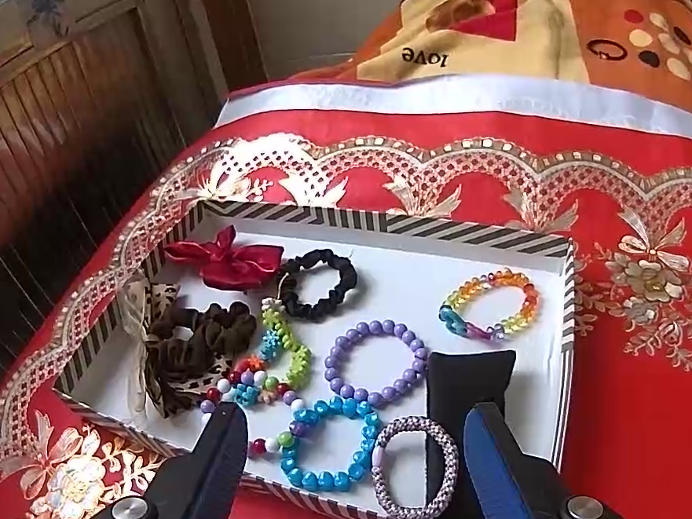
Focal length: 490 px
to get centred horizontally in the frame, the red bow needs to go right.
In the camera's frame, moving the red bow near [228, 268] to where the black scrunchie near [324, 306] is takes 7.7 cm to the right, 2.9 cm down and 1.6 cm back.
